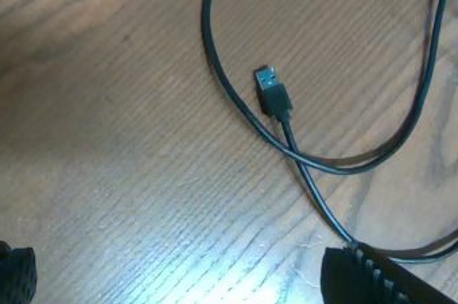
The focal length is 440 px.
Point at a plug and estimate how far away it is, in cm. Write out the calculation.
Position in the image: (272, 92)
Edge pixels: (262, 67), (282, 121)
Size in pixels = sqrt((282 - 262)**2 + (121 - 67)**2) = 58 px
Physical size ~ 3.6 cm
Distance from the camera = focal length * physical size / size in pixels = 440 * 3.6 / 58 = 27.3 cm
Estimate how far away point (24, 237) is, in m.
0.233
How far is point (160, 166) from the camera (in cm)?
25.4
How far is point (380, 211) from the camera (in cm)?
28.2
